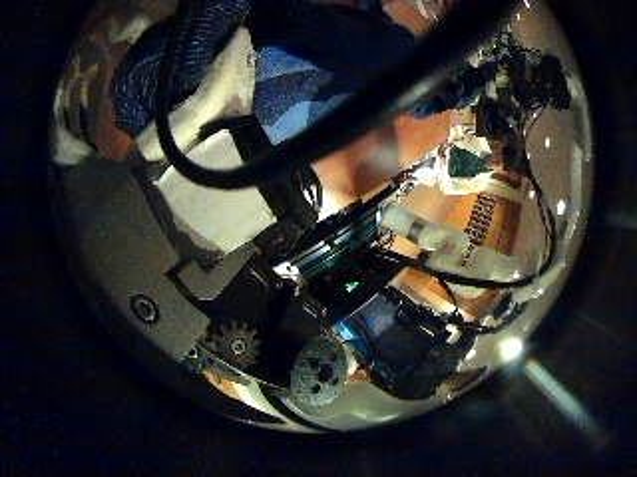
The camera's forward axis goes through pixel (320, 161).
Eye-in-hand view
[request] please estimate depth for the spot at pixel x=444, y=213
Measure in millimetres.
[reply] 3494 millimeters
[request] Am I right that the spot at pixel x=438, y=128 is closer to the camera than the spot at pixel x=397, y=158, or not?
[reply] no
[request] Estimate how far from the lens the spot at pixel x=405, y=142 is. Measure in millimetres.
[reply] 420 millimeters
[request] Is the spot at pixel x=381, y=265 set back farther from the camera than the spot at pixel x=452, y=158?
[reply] no
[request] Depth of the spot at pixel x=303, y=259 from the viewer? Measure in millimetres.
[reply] 383 millimeters
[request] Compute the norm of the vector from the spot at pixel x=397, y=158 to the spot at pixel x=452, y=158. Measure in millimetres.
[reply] 975 millimeters
